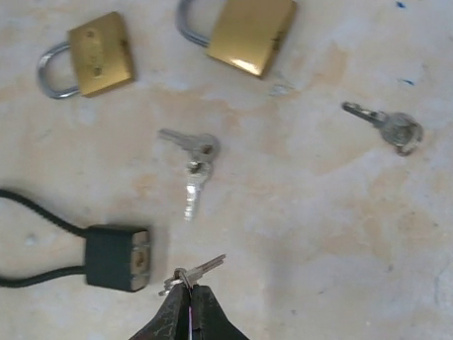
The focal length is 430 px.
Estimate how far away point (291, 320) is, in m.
0.217
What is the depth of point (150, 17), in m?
0.227
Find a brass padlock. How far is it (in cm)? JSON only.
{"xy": [98, 39], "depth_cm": 22.4}
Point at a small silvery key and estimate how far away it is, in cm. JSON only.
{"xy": [200, 144], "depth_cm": 22.2}
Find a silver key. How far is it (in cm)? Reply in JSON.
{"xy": [401, 129], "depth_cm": 19.2}
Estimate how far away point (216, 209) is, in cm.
22.4
